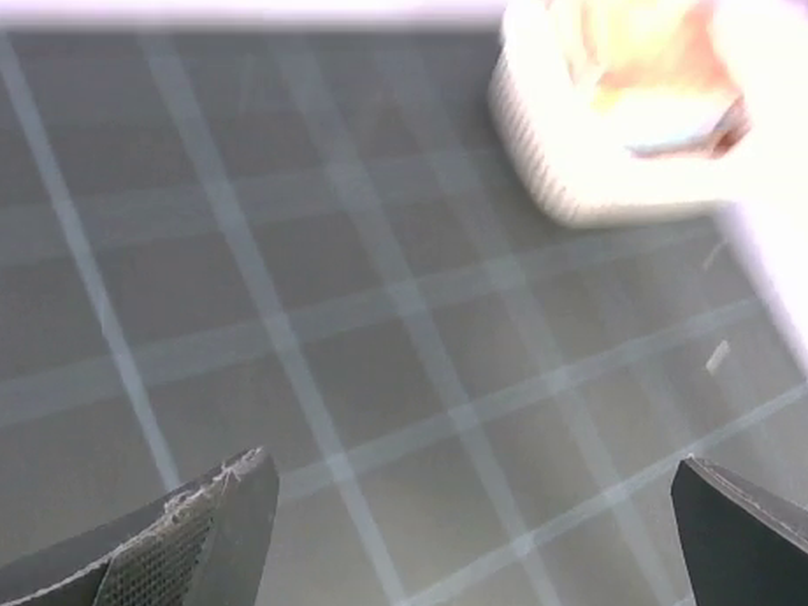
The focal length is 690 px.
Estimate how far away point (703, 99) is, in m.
0.726
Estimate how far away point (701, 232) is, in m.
0.767
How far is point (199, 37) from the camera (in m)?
0.551
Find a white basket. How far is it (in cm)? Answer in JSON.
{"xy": [587, 181], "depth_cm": 64.6}
